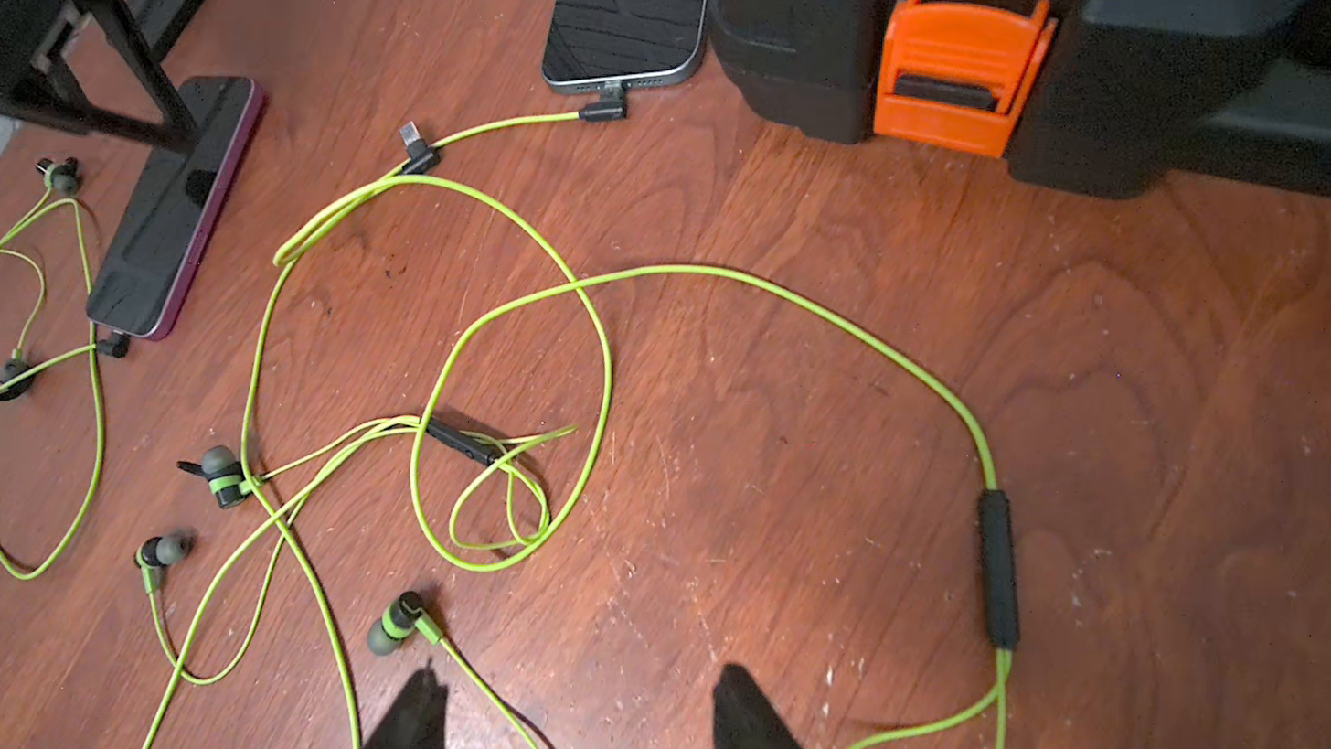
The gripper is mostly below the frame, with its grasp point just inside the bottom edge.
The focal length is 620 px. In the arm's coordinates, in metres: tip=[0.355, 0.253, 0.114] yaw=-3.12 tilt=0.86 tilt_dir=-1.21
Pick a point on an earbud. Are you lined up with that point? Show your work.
Earbud: at (407, 617)
Spot straight below the gripper: (705, 648)
Error right in the image: about -0.097 m
Error up in the image: about 0.007 m
Image right, in the arm's axes = (cos(yaw), sin(yaw)) = (cos(-3.12), sin(-3.12)) = (-1.000, -0.022)
Image up, in the arm's axes = (-sin(yaw), cos(yaw)) = (0.022, -1.000)
Move = error right * image right + error up * image up = -0.097 * (-1.000, -0.022) + 0.007 * (0.022, -1.000) = (0.097, -0.005) m
Target = tip + move = (0.355, 0.253) + (0.097, -0.005) = (0.452, 0.248) m
Length of the move = sqrt(0.097^2 + (-0.005)^2) = 0.097 m
Lined up (within 0.02 m)? 0.097 >= 0.02, so no
